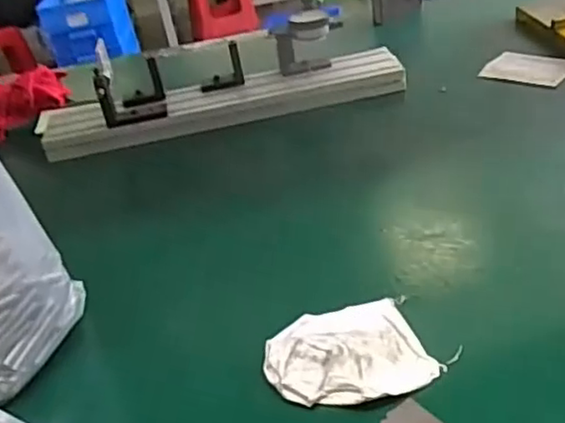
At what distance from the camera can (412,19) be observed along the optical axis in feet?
3.907

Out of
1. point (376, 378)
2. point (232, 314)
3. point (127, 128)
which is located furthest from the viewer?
point (232, 314)

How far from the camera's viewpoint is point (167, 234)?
0.960m

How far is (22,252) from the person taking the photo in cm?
51.7

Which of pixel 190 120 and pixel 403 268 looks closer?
pixel 190 120

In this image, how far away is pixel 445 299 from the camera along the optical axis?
1031mm

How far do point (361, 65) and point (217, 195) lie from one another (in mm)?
283

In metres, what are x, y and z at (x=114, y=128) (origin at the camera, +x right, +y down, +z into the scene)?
(-0.224, -0.112, 0.898)

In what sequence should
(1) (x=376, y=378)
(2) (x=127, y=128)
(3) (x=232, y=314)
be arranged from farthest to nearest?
1. (3) (x=232, y=314)
2. (2) (x=127, y=128)
3. (1) (x=376, y=378)

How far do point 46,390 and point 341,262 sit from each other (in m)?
0.578

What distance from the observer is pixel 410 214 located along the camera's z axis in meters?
1.041

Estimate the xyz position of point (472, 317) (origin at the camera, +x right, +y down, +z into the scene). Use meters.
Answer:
(0.305, 0.170, 1.029)

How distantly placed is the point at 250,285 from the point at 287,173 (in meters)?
0.181

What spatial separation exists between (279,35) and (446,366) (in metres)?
0.612

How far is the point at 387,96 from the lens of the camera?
0.917 meters

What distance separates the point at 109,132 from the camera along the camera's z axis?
2.949ft

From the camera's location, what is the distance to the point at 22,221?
52.1 centimetres

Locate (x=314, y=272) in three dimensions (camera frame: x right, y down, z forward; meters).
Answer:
(0.051, 0.097, 1.035)

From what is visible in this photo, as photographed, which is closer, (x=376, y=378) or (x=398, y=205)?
(x=376, y=378)

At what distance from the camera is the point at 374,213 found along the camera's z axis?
1.037 meters

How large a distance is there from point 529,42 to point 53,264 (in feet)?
2.818

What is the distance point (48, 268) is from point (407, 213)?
638mm

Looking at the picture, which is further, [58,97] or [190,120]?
[58,97]
